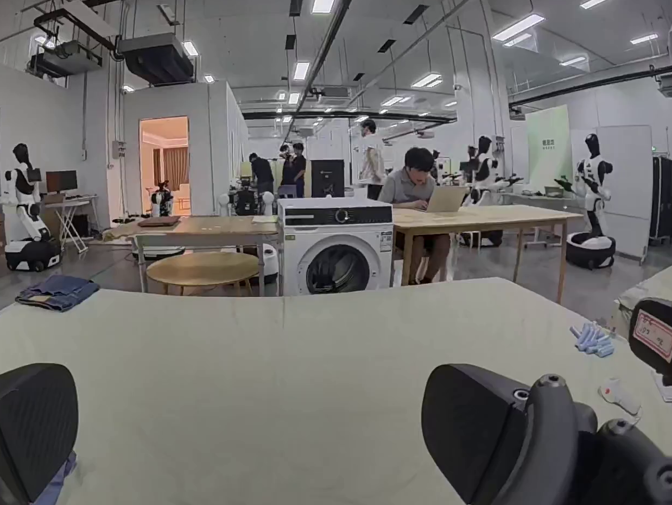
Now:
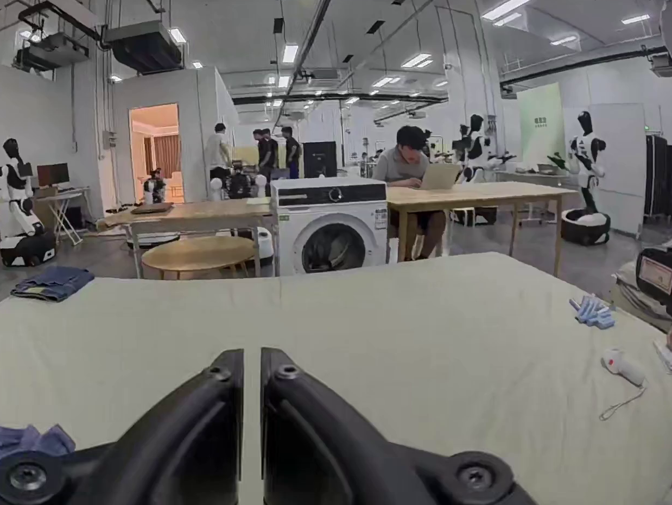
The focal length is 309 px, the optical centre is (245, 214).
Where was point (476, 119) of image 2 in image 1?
[485, 141]
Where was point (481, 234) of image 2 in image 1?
[486, 256]
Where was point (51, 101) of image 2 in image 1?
[62, 108]
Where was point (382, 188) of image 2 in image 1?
[388, 210]
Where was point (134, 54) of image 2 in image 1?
[147, 65]
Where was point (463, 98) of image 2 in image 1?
[471, 119]
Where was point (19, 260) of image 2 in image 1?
[23, 264]
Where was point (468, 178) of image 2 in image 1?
[475, 200]
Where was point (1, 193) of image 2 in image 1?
[9, 197]
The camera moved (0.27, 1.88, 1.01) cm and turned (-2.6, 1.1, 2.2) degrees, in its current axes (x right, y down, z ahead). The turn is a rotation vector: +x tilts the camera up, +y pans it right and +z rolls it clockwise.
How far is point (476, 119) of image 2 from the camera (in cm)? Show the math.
Match in image 1: (485, 141)
Lens distortion: too large to triangulate
Depth ≈ 345.1 cm
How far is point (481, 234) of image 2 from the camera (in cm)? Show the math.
Match in image 1: (486, 256)
Lens distortion: too large to triangulate
Depth ≈ 317.0 cm
